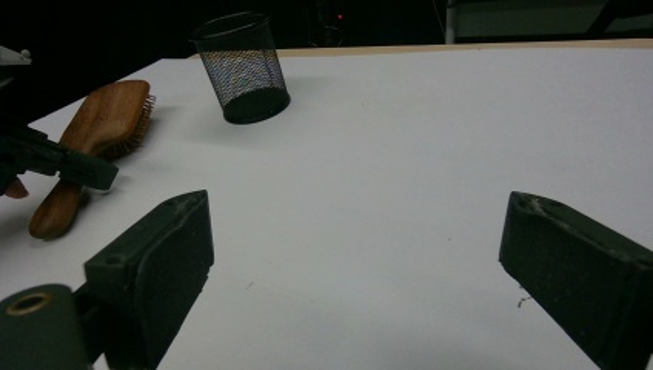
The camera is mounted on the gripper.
Which is further off, the hairbrush at x=108, y=116 or the surface at x=539, y=188?
The hairbrush at x=108, y=116.
Tell me the distance from the viewpoint to the surface at x=74, y=227.
28.5 cm.
the depth at the surface at x=578, y=270?
7.0 cm.
Between the surface at x=578, y=270 and the hairbrush at x=108, y=116, how far is it?
41.5 cm.
At what distance from the camera does the surface at x=270, y=76 appear?
35.9 cm.
What distance separates the surface at x=133, y=346 from the camera?
6.1 cm.
